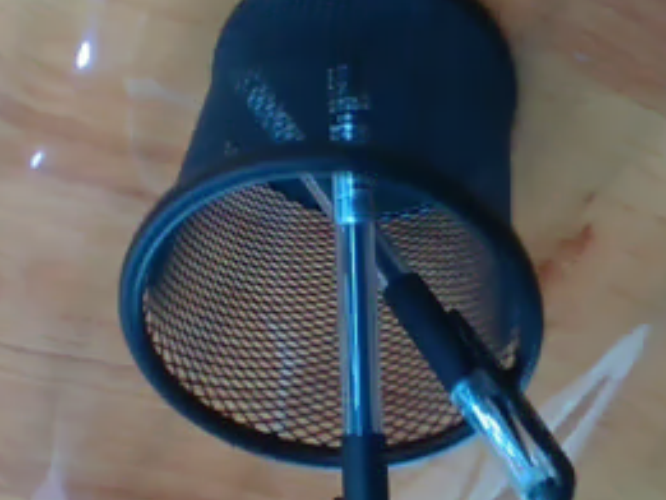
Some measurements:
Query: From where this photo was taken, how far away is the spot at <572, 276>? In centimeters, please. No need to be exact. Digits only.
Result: 35
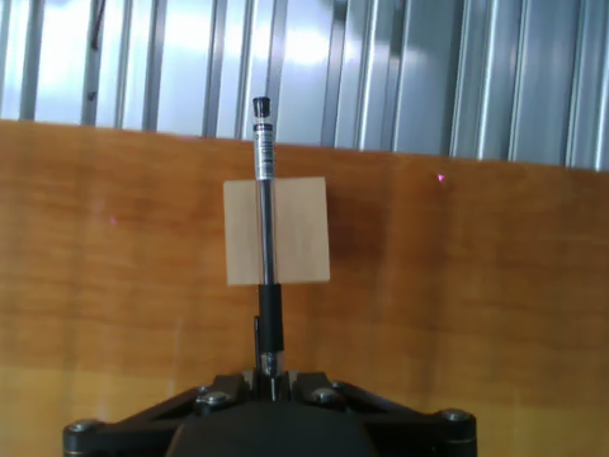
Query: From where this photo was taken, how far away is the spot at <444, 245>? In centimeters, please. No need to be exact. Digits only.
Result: 39
